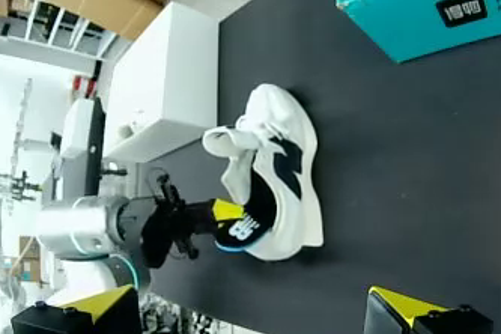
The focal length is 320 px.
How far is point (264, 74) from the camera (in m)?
0.600
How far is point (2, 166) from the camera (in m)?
3.614
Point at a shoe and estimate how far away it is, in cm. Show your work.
Pixel: (271, 145)
Edges: (222, 178), (311, 166)
Size in the image = √((311 − 222)² + (178 − 166)²) = 90 px
Actual size ≈ 13.6 cm
Distance = focal length × actual size ÷ size in the image = 320 × 13.6 ÷ 90 = 48.4 cm
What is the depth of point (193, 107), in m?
0.649
